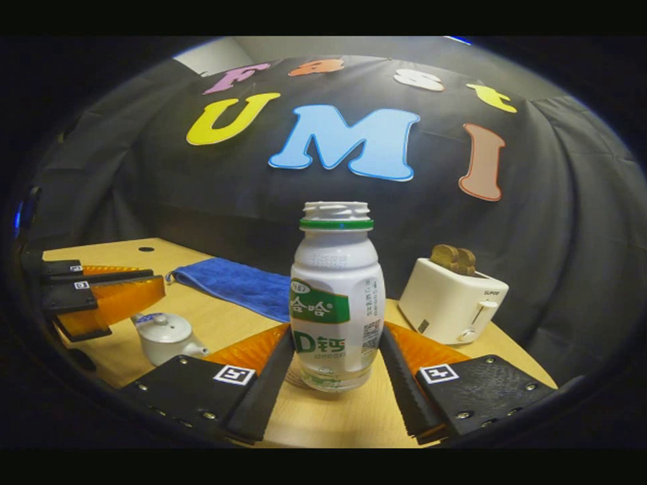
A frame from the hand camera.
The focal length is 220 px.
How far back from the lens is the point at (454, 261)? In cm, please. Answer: The depth is 36.3 cm.
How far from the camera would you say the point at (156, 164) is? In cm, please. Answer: Roughly 57.5 cm from the viewpoint.
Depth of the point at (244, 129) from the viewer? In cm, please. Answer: It's 56.4 cm away.
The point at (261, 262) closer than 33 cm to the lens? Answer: no
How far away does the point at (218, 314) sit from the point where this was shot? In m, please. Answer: 0.306 m, roughly.
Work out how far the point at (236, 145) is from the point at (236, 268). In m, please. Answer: Straight line: 0.417 m.
